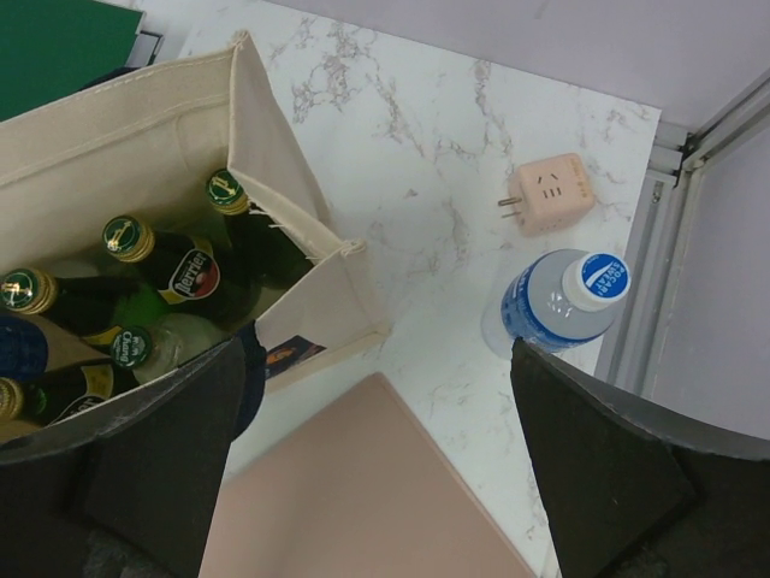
Tell me which is smaller in real life, the dark bottle cap near (126,235) or the peach plug adapter.
[1] the peach plug adapter
[2] the dark bottle cap
[2]

Which direction, right or left, gets the dark bottle cap near (126,235) over to the blue Pocari Sweat bottle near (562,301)?
[1] right
[2] left
[1]

Is the canvas bag near (135,143) to the right of the blue Pocari Sweat bottle or to the left of it, in the image?
[1] right
[2] left
[2]

